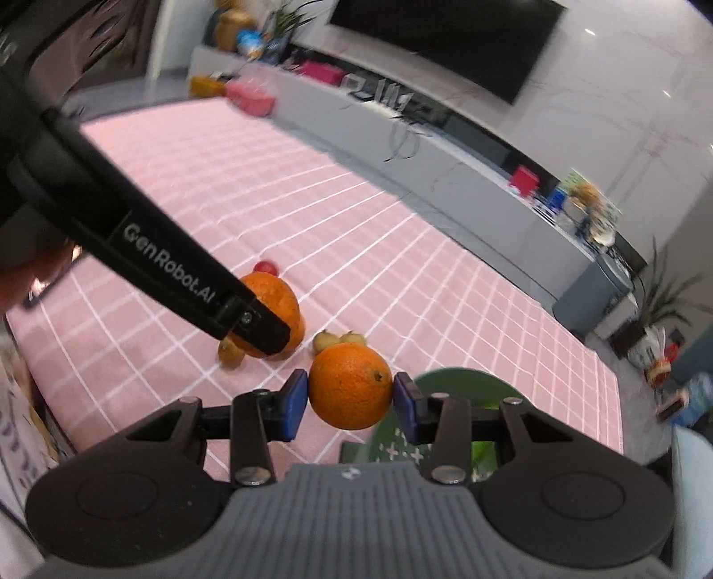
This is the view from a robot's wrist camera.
- What's the straight distance from pixel (503, 75) over to pixel (397, 104)?
A. 0.32 meters B. 1.25 meters C. 2.48 meters D. 0.63 meters
- D
- Determine whether pixel (329, 223) is positioned at a distance of less than 0.72 meters from the camera.
A. No B. Yes
- B
- Based on this photo, what's the distance between pixel (110, 413) and pixel (329, 223)?
A. 0.37 meters B. 0.14 meters C. 0.61 meters D. 0.23 meters
- A
- Tell me how far into the scene pixel (422, 41) sits, measured from the camera.
A. 1.99 meters B. 1.36 meters
- B
- Where along the depth axis is pixel (503, 75), counting from the camera?
A. 2.42 meters B. 1.27 meters C. 4.60 meters
- B
- Please give distance of pixel (482, 106) from pixel (422, 41).
A. 0.49 meters B. 0.23 meters
- A
- please estimate depth for pixel (482, 106)
A. 1.48 meters B. 2.62 meters
- A
- distance camera pixel (581, 240)
A. 0.41 meters B. 1.46 meters C. 0.21 meters D. 0.77 meters
- B
